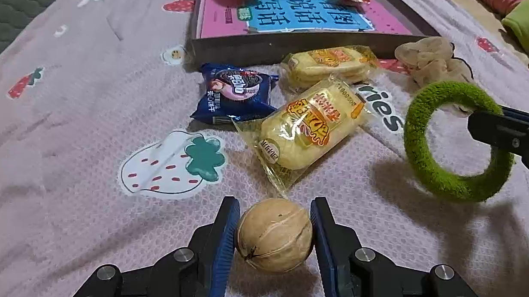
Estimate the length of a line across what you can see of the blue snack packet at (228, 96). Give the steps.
Real size ≈ 4.8 cm
Edge pixels: (206, 92), (269, 104)
Size in pixels = √((269 - 206)² + (104 - 92)²) = 64 px
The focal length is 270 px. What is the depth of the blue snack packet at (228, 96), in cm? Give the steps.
Depth = focal length · real size / size in pixels = 270 · 4.8 / 64 = 20.2 cm
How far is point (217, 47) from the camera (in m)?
0.243
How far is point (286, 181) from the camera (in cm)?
16.1
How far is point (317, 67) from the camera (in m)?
0.224
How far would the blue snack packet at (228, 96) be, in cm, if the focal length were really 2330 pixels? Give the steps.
Depth = focal length · real size / size in pixels = 2330 · 4.8 / 64 = 174.8 cm
